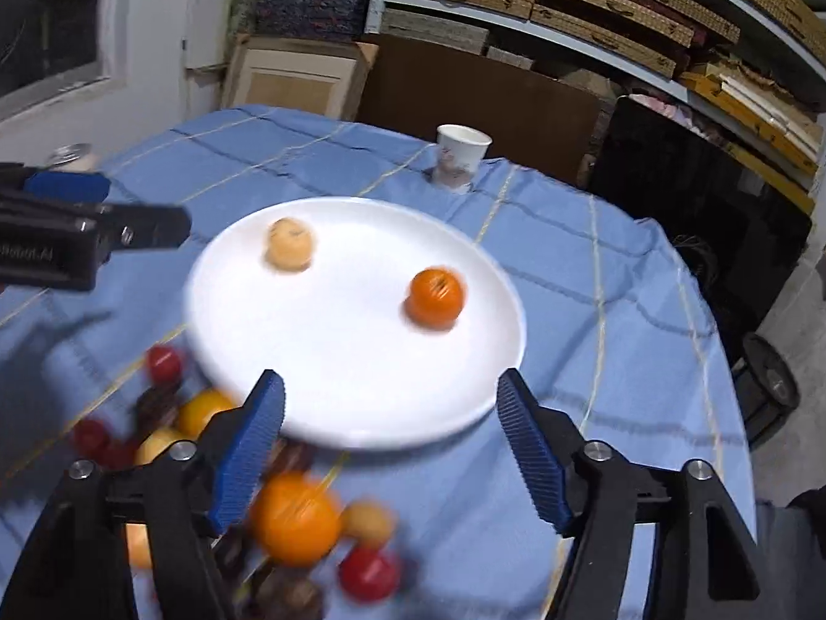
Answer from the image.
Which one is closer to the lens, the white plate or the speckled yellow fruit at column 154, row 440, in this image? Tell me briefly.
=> Going with the speckled yellow fruit.
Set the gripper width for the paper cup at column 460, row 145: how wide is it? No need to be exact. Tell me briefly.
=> About 6 cm, judging by the image.
